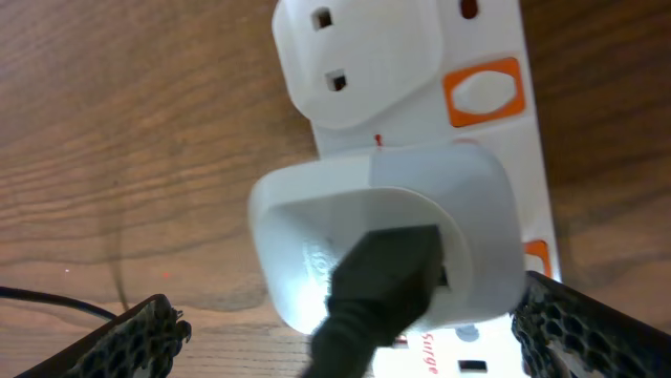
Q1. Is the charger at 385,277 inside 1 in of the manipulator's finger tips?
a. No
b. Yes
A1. a

